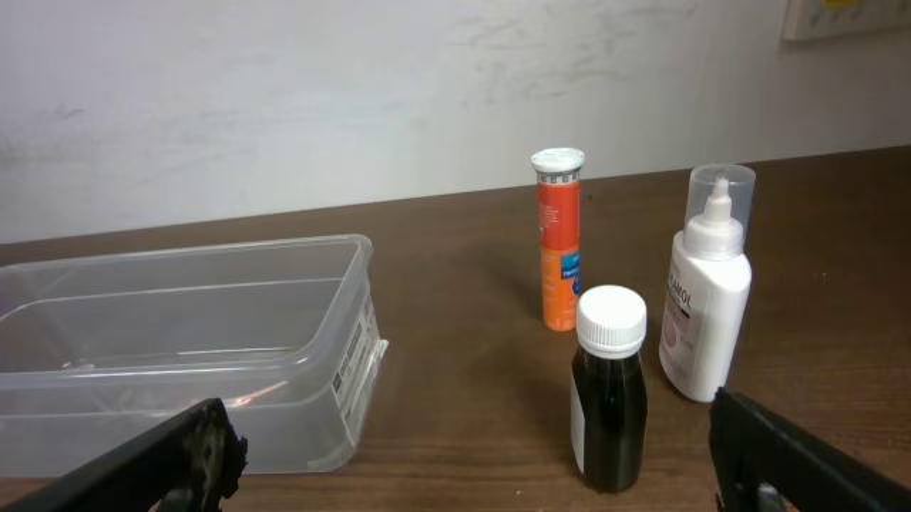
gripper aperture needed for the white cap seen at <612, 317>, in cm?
Approximately 2.9 cm.
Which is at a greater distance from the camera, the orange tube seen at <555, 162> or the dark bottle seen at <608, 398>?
I think the orange tube.
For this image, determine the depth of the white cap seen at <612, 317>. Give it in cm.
Maybe 20.0 cm.
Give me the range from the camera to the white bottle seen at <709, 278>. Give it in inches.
Somewhere near 9.5 in.
